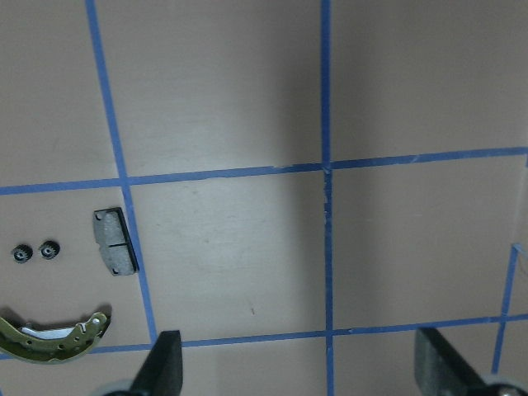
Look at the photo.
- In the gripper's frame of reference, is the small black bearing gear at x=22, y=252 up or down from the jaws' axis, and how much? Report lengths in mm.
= down 40
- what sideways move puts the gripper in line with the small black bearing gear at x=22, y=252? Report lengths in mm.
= left 313
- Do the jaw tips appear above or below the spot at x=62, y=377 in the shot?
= above
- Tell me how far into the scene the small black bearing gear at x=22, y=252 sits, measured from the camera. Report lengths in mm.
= 468
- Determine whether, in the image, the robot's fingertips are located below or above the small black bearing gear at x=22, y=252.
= below
